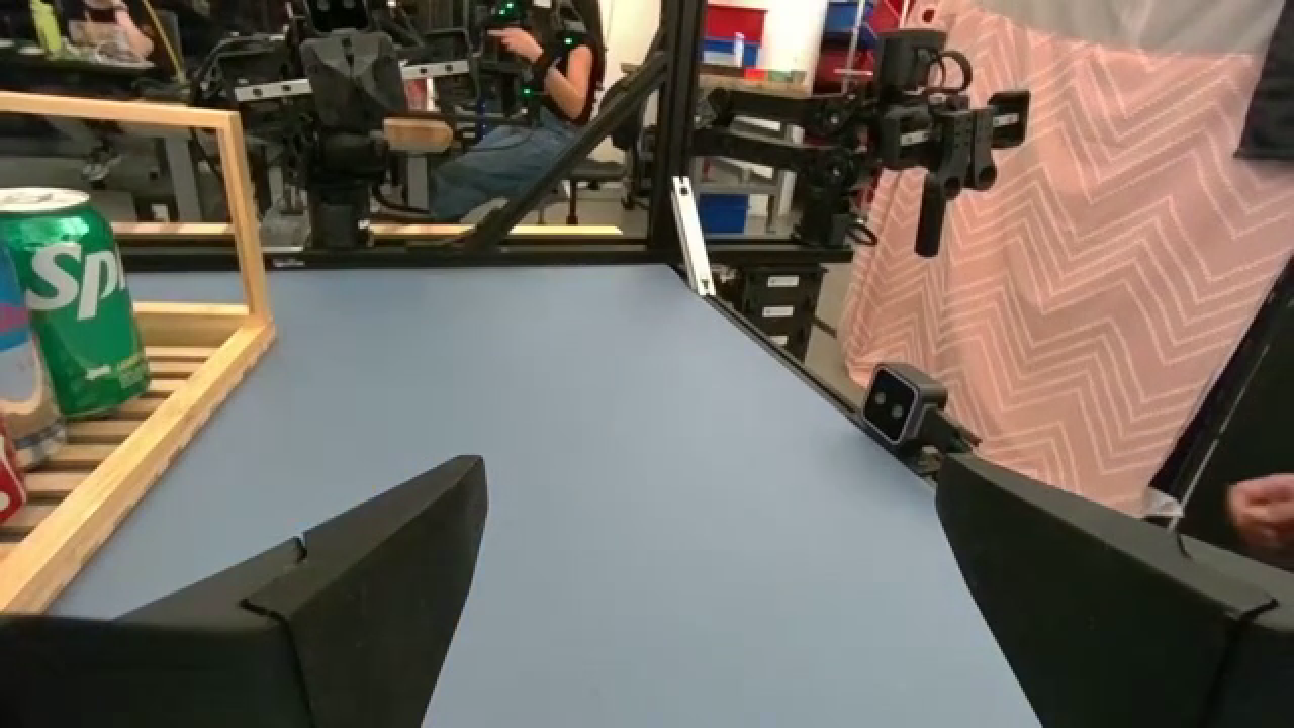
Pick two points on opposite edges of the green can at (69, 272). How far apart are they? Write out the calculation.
True size ~ 12.7 cm
Endpoints: (39, 188), (117, 407)
Size in the image = sqrt((117 - 39)**2 + (407 - 188)**2) = 232 px
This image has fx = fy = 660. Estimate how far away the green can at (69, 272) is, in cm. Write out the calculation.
Depth = focal length * true size / size in the image = 660 * 12.7 / 232 = 36.1 cm
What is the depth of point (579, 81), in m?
2.039
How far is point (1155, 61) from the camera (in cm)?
152.1
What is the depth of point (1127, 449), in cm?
160.3
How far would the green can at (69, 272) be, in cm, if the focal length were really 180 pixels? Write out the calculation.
Depth = focal length * true size / size in the image = 180 * 12.7 / 232 = 9.9 cm
